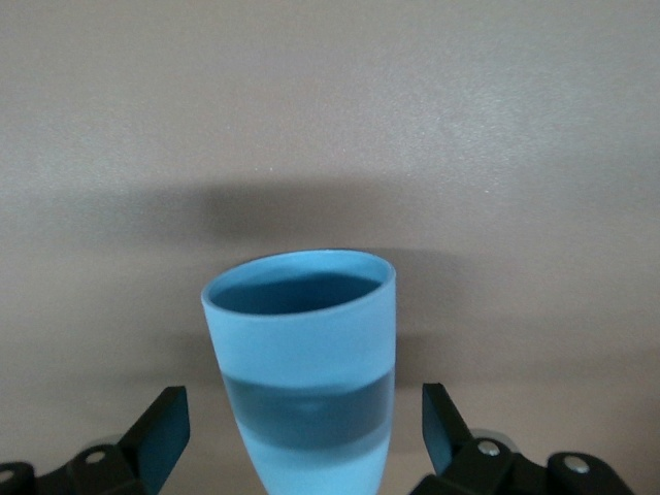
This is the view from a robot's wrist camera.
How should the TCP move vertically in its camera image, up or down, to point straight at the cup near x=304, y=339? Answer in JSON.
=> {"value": "up"}
